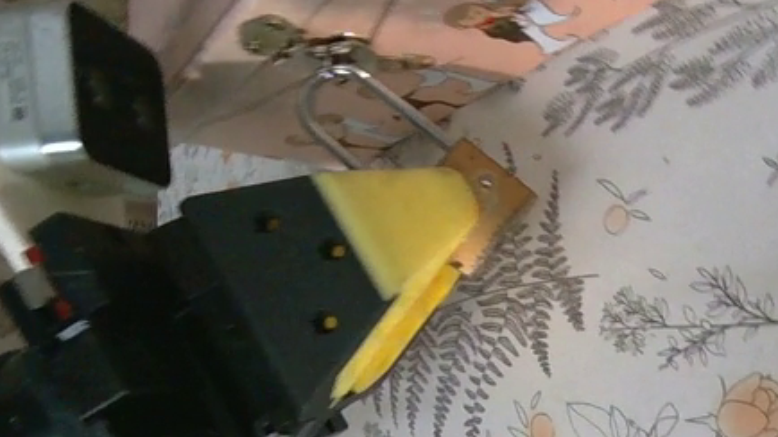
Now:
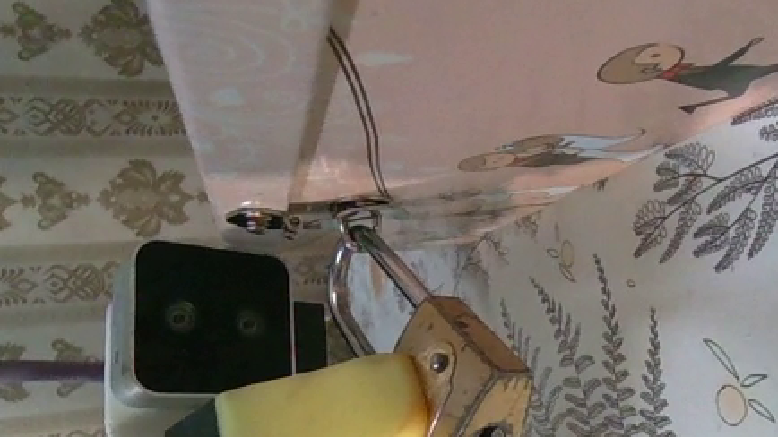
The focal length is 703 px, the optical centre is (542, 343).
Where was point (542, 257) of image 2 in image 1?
hidden
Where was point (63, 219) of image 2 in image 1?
out of view
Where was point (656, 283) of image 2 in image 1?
[561, 151]
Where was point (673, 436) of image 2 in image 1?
[564, 259]
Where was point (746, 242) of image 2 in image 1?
[636, 106]
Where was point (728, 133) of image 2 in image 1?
[630, 38]
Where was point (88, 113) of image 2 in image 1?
out of view
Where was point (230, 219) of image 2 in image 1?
[250, 31]
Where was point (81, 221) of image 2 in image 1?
out of view
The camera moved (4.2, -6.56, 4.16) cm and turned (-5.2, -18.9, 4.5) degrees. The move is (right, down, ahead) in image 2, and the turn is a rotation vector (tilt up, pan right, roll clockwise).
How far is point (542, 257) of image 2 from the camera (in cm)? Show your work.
Same point in image 1: hidden, so can't triangulate
Depth by eye ≈ 20.4 cm
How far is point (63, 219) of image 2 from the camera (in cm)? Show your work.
Same point in image 1: out of view, so can't triangulate
Depth by eye ≈ 58.9 cm
